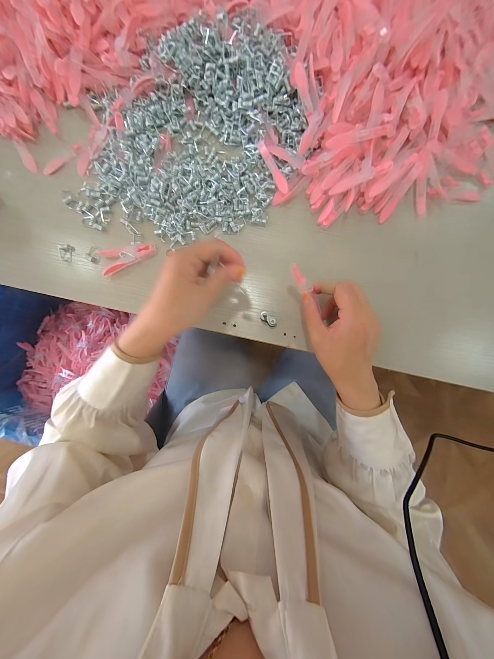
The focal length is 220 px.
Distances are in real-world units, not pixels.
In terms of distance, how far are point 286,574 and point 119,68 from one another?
2.025ft

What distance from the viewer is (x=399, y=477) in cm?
26.2

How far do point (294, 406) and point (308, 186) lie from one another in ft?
1.265

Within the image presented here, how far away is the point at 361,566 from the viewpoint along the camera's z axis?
0.182 m

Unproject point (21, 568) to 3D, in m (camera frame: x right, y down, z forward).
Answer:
(-0.145, 0.153, 0.142)

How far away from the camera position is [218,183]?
307 mm

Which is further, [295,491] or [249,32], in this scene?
[249,32]

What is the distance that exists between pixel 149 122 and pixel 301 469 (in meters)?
0.507

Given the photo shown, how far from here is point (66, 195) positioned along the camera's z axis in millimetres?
327

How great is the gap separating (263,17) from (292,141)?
0.528ft

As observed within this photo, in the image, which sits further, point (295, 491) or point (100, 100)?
point (100, 100)

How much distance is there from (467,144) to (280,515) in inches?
20.20

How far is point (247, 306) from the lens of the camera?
306 mm

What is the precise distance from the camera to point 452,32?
0.958ft

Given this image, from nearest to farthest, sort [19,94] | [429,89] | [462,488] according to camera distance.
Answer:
[429,89]
[19,94]
[462,488]

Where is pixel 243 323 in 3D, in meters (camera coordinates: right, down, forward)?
(-0.005, -0.008, 0.304)

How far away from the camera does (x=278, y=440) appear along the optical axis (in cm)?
29.5

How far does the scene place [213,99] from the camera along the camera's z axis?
327 millimetres

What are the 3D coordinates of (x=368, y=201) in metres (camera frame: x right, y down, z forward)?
(0.166, -0.174, 0.303)

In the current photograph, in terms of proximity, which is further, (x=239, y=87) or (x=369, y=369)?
(x=239, y=87)

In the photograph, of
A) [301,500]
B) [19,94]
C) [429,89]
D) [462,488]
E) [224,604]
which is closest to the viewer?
[224,604]

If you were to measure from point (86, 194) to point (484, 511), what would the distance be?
163.3cm

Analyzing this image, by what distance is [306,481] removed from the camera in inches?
9.27
